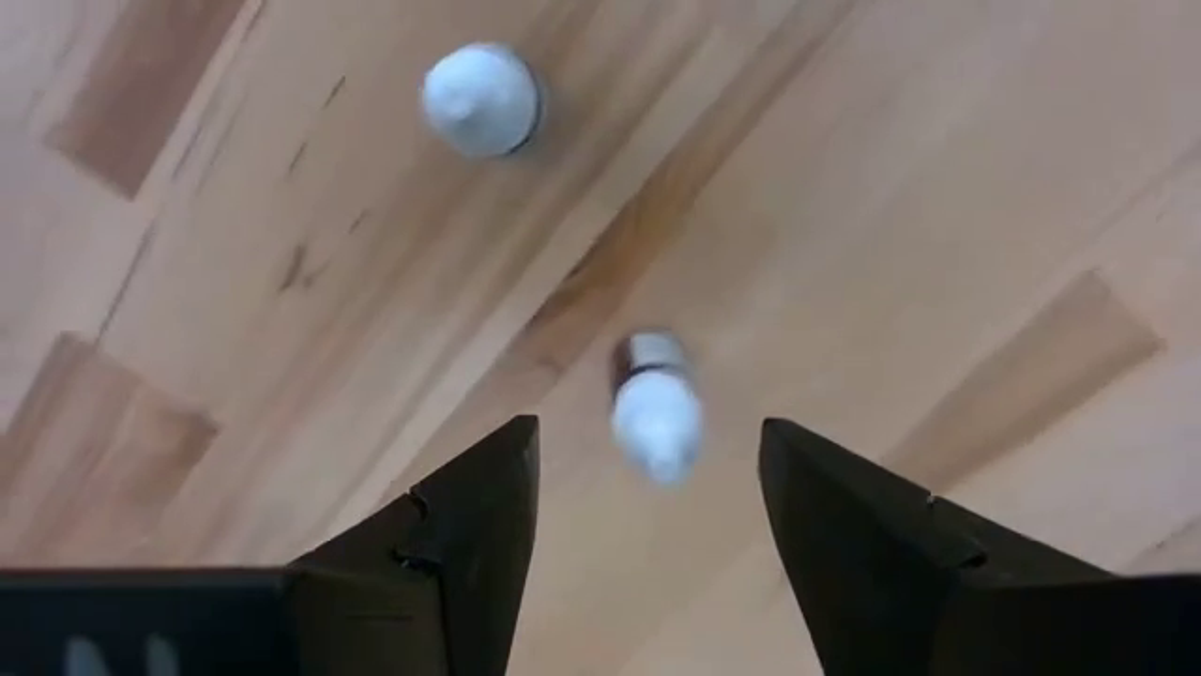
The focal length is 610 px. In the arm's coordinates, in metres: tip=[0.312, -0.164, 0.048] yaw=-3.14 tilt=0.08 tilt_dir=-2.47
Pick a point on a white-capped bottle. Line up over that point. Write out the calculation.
White-capped bottle: at (655, 410)
Where the gripper would land: (657, 436)
Offset right in the picture ≈ 0.000 m
Offset up in the picture ≈ 0.002 m
Picture right, in the arm's axes = (cos(yaw), sin(yaw)) = (cos(-3.14), sin(-3.14)) = (-1.000, -0.002)
Picture up, in the arm's axes = (-sin(yaw), cos(yaw)) = (0.002, -1.000)
Move = offset right × picture right + offset up × picture up = 0.000 × (-1.000, -0.002) + 0.002 × (0.002, -1.000) = (0.000, -0.002) m
New position = tip + move = (0.312, -0.164) + (0.000, -0.002) = (0.312, -0.166) m
Distance to move = √(0.000² + (-0.002)²) = 0.002 m
Already lined up (within 0.02 m)? 0.002 < 0.02, so yes
